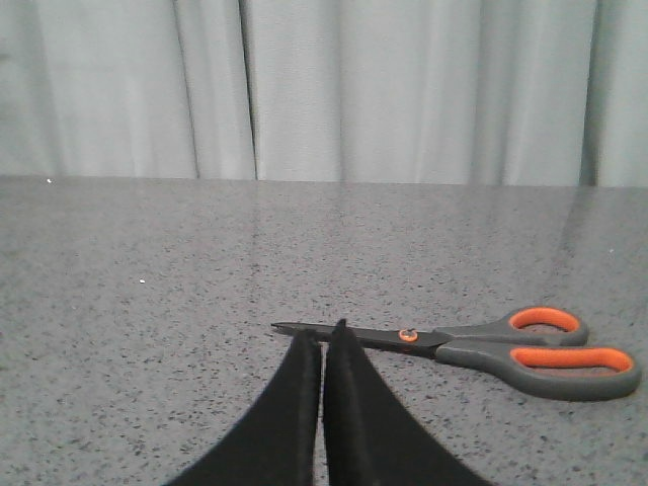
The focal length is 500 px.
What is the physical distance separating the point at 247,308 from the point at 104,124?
14.84 inches

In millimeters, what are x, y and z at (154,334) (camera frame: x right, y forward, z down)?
(-101, 298, 66)

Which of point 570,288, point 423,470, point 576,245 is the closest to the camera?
point 423,470

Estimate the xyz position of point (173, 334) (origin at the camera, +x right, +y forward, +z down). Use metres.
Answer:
(-0.090, 0.297, 0.066)

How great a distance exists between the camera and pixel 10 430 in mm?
223

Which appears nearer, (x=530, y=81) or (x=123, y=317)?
(x=123, y=317)

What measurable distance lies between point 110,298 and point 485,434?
9.69 inches

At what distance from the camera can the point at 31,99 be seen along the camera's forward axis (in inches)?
22.81

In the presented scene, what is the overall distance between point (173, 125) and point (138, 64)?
0.075 metres

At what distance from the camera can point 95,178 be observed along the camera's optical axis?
0.605 m

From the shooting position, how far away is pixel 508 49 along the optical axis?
0.569 m

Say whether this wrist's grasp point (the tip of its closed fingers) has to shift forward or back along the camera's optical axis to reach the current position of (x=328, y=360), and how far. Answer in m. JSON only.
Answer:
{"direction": "back", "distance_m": 0.019}

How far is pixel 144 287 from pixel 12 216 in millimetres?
219

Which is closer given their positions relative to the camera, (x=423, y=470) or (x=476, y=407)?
(x=423, y=470)

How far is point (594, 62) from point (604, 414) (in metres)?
0.484

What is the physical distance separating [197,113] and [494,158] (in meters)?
0.365

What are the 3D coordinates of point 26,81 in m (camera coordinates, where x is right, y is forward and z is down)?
(-0.338, 0.572, -0.160)

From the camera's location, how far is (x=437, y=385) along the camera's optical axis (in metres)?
0.261

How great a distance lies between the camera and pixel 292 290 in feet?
1.156

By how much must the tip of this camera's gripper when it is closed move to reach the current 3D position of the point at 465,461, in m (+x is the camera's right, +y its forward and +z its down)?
(0.060, 0.097, 0.068)

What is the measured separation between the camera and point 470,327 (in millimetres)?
297

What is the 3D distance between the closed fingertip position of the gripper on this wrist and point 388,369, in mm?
166

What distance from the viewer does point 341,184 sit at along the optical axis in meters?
0.605

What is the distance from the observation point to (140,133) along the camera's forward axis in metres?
0.594

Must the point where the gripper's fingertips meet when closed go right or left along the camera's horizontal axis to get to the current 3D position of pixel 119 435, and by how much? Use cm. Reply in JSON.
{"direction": "left", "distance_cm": 9.0}

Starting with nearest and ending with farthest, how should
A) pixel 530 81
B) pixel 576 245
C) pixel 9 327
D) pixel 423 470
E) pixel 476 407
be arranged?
1. pixel 423 470
2. pixel 476 407
3. pixel 9 327
4. pixel 576 245
5. pixel 530 81

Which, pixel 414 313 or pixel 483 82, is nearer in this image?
pixel 414 313
